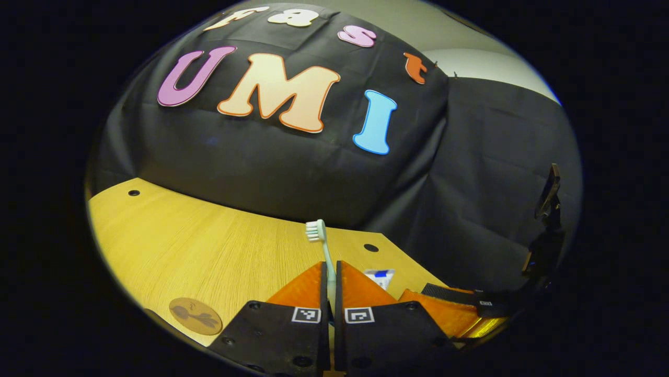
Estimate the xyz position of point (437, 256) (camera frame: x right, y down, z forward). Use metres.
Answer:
(0.497, 0.354, 0.639)

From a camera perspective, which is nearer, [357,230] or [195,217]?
[195,217]

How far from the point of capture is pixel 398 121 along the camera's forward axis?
1.996 ft

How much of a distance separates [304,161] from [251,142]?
0.187 meters

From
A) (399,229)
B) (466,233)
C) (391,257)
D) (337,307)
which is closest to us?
(337,307)

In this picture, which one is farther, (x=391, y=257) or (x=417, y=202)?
(x=417, y=202)

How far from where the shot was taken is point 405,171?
715 millimetres

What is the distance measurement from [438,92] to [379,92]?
1.401 ft

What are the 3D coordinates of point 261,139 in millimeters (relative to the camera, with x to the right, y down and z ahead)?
(-225, -184, 456)

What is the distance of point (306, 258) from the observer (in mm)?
365

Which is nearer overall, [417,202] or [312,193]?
[312,193]

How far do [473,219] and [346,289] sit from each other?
0.716 metres

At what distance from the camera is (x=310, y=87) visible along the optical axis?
1.496 ft

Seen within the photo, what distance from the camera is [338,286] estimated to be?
0.096m

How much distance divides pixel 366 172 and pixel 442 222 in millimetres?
464

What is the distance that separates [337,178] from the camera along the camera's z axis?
59.2 centimetres

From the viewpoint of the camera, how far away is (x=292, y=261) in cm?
33.6

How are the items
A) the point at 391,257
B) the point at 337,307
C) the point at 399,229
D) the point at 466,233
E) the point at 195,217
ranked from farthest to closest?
the point at 399,229, the point at 466,233, the point at 391,257, the point at 195,217, the point at 337,307

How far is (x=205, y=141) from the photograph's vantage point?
0.386 metres

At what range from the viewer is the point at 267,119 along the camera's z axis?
0.443 meters

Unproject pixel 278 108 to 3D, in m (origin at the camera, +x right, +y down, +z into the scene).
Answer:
(-0.175, -0.295, 0.442)

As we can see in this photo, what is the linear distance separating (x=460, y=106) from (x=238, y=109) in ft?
3.219

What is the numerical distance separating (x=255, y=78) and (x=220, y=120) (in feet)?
0.613
